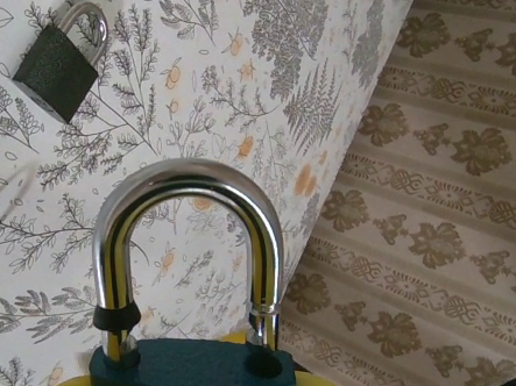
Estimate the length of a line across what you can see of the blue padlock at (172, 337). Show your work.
True span ≈ 3.0 cm
Edges: (105, 337), (275, 337)
Span in the image = 275 - 105 = 170 px
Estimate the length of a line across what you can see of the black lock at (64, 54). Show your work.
True span ≈ 3.0 cm
Edges: (39, 38), (97, 74)
Span in the image = √((97 - 39)² + (74 - 38)²) = 68 px
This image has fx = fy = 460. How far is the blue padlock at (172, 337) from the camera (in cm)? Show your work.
Depth = focal length × true span / span in the image = 460 × 3.0 / 170 = 8.1 cm
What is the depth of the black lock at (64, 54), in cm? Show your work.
Depth = focal length × true span / span in the image = 460 × 3.0 / 68 = 20.3 cm
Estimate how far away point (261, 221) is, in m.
0.074
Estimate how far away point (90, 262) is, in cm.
27.6
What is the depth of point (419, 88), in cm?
66.7
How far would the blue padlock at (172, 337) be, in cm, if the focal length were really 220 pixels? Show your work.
Depth = focal length × true span / span in the image = 220 × 3.0 / 170 = 3.9 cm
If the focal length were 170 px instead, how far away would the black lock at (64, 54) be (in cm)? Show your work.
Depth = focal length × true span / span in the image = 170 × 3.0 / 68 = 7.5 cm
